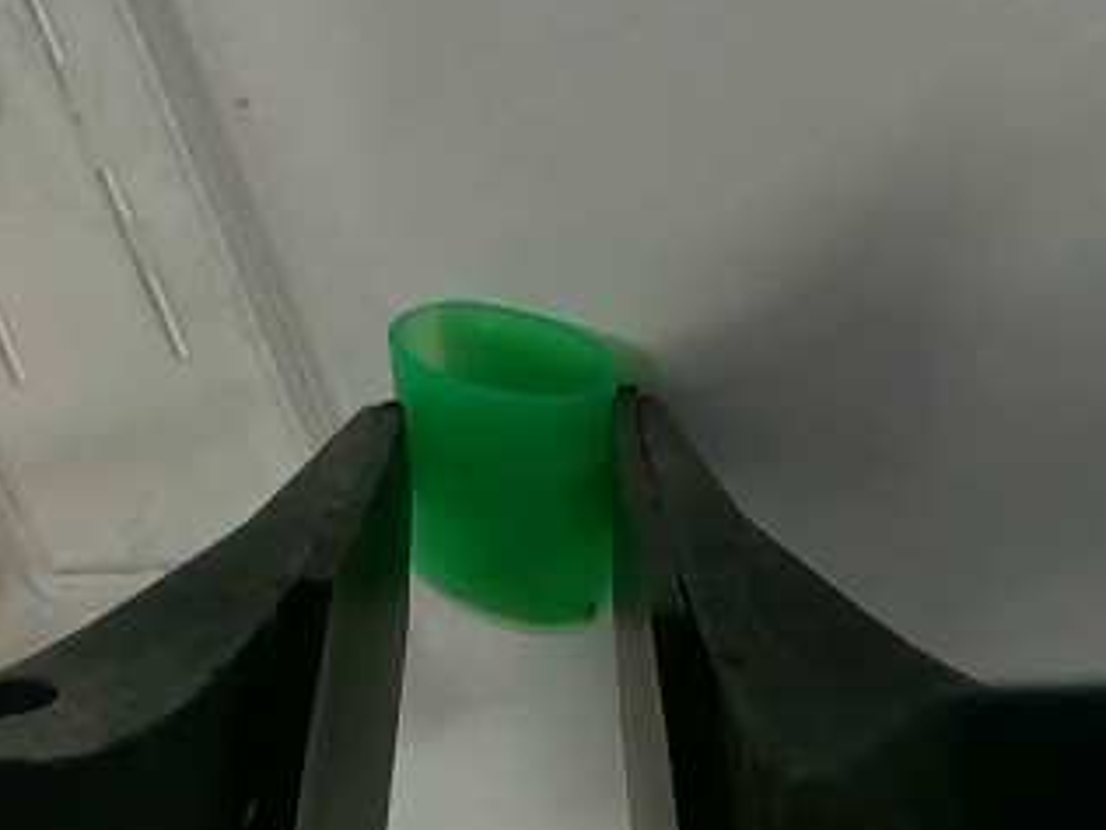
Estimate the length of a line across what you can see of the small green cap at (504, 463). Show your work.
Real size ≈ 3.3 cm
Edges: (504, 309), (504, 618)
Apparent size = 618 − 309 = 309 px
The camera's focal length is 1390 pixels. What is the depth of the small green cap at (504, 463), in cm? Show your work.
Depth = focal length × real size ÷ apparent size = 1390 × 3.3 ÷ 309 = 14.8 cm
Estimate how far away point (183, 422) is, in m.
0.18
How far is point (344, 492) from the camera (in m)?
0.11
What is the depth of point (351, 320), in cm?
15.9
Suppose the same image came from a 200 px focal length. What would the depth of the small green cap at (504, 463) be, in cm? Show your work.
Depth = focal length × real size ÷ apparent size = 200 × 3.3 ÷ 309 = 2.1 cm
